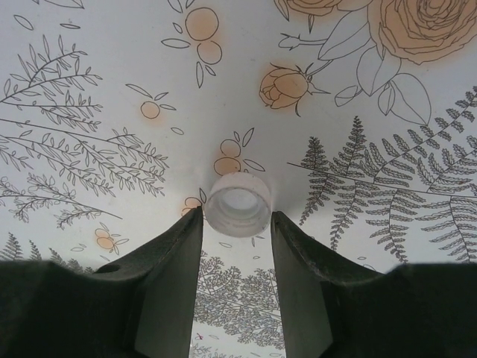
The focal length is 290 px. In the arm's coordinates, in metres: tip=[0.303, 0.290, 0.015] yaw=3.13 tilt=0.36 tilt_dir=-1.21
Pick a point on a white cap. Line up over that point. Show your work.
White cap: at (239, 203)
Where the gripper would land: (236, 215)
Error right in the picture ≈ 0.002 m
Error up in the picture ≈ 0.008 m
Picture right, in the arm's axes = (cos(yaw), sin(yaw)) = (cos(3.13), sin(3.13)) = (-1.000, 0.012)
Picture up, in the arm's axes = (-sin(yaw), cos(yaw)) = (-0.012, -1.000)
Move = error right × picture right + error up × picture up = 0.002 × (-1.000, 0.012) + 0.008 × (-0.012, -1.000) = (-0.002, -0.008) m
Target = tip + move = (0.303, 0.290) + (-0.002, -0.008) = (0.301, 0.282) m
Length of the move = √((-0.002)² + (-0.008)²) = 0.008 m
Lined up already (within 0.02 m)? 0.008 < 0.02, so yes
